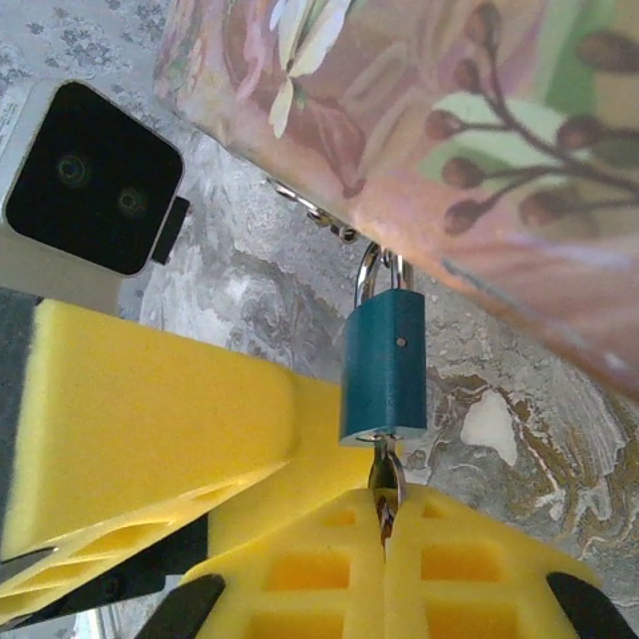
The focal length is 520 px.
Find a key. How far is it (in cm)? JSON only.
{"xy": [385, 482], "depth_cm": 9.1}
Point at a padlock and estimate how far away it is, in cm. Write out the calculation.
Position in the image: (384, 360)
Endpoints: (345, 345), (425, 345)
Span in the image = 425 - 345 = 80 px
Real span ~ 1.5 cm
Distance = focal length * real span / span in the image = 520 * 1.5 / 80 = 9.8 cm
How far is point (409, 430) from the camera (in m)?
0.089
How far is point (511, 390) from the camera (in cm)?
14.2
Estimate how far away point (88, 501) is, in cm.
6.7
